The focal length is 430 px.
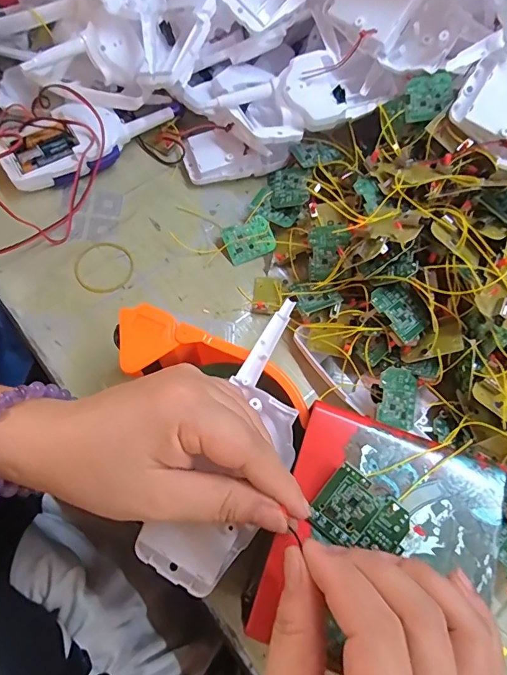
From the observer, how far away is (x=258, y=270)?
370 millimetres

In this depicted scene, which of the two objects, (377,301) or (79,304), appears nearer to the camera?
(377,301)

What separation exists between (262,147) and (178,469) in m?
0.29

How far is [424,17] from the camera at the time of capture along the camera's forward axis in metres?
0.34

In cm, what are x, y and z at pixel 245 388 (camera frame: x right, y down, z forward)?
(-0.5, 3.1, 25.7)

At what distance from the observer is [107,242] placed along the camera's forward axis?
37.3cm

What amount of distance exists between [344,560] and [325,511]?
46mm

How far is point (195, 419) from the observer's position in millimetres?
176

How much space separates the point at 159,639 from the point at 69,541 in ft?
0.34

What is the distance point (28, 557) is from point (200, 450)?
225mm

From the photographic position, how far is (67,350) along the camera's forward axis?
0.34 m

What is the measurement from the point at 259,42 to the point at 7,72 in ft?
0.84

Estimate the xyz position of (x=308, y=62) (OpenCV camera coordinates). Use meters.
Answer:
(0.046, -0.229, 0.355)

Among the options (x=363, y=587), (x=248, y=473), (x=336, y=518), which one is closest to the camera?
(x=363, y=587)

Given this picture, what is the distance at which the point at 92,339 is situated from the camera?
0.34m

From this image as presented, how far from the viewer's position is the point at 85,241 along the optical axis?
373 mm

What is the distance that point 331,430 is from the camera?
0.770 feet

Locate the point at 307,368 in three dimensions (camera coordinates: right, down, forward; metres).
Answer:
(0.043, 0.025, 0.349)

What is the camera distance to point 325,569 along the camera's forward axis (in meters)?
0.17

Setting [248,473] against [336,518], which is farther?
[336,518]

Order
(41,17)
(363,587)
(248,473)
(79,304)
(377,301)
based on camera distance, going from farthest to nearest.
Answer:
(41,17), (79,304), (377,301), (248,473), (363,587)

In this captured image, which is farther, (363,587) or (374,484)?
(374,484)

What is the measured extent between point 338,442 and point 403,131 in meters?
0.26
